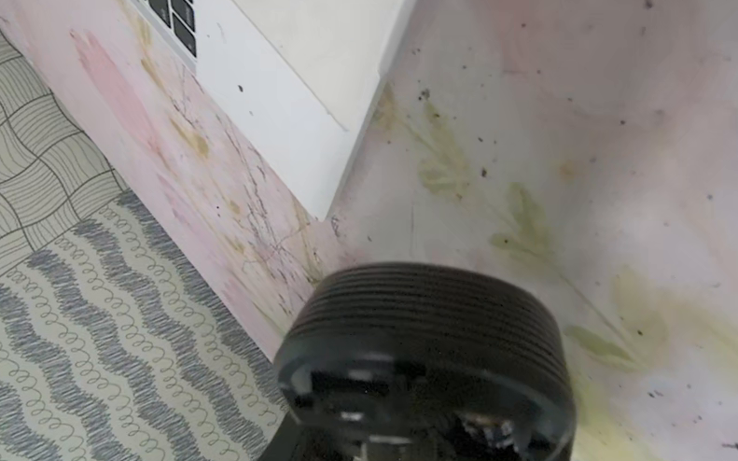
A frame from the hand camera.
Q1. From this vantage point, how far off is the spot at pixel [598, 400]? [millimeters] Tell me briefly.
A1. Around 223 millimeters.

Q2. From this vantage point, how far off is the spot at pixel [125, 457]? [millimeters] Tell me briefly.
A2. Around 720 millimeters.

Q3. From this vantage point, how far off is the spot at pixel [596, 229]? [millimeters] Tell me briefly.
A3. Around 166 millimeters.

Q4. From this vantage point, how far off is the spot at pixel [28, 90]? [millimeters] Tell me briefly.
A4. Around 779 millimeters.

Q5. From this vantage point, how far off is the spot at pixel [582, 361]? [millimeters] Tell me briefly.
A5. Around 215 millimeters.

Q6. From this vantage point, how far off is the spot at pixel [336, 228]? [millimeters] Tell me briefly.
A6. Around 315 millimeters.

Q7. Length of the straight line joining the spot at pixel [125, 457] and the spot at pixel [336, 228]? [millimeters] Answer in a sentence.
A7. The distance is about 526 millimeters.

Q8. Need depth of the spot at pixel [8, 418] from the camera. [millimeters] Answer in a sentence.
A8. It's 697 millimeters away.

